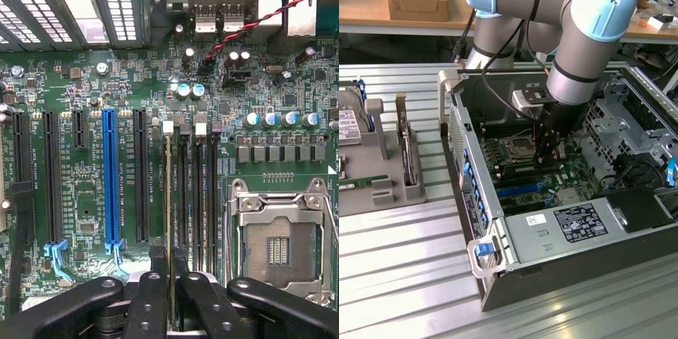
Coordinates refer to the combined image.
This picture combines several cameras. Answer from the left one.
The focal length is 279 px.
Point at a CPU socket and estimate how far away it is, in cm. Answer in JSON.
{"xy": [279, 244], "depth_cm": 19.5}
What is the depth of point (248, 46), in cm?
19.0
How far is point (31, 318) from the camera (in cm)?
7.8
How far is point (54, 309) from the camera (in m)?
0.084
